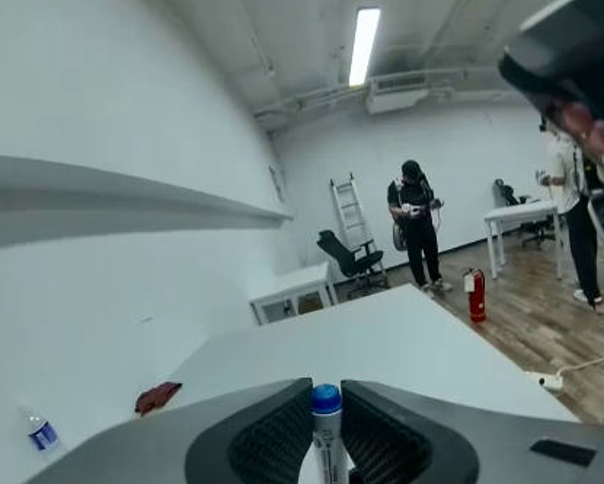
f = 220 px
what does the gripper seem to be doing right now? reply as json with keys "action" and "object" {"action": "holding", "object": "white marker with a blue cap"}
Is the spot at pixel <392, 299> further away from the camera than the marker at <328, 467>? Yes or no? Yes.
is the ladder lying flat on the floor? no, it's leaning on the wall
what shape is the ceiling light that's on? a long thin rectangle
Of the spot at pixel <303, 293> and the spot at pixel <338, 251>, which has the smaller depth? Answer in a sentence. It looks like the spot at pixel <303, 293> is nearer.
